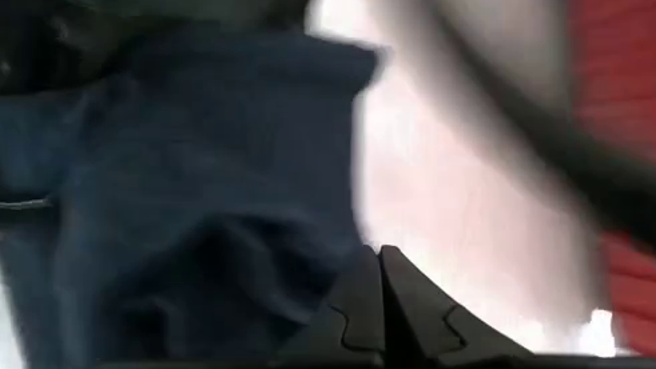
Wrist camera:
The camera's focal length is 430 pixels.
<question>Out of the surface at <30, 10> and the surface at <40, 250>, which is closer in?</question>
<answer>the surface at <30, 10></answer>
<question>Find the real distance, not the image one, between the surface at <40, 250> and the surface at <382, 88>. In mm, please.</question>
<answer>roughly 177 mm</answer>
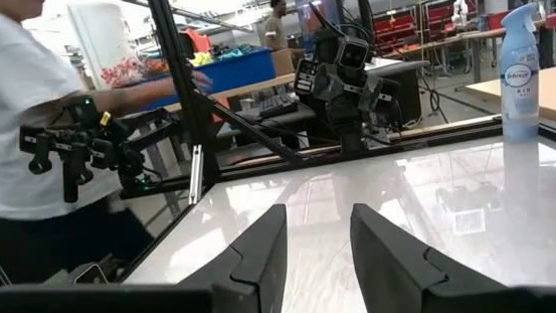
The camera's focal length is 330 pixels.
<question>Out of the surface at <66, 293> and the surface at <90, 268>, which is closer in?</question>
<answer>the surface at <66, 293></answer>
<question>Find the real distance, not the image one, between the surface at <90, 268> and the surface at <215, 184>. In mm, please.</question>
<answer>roughly 439 mm</answer>
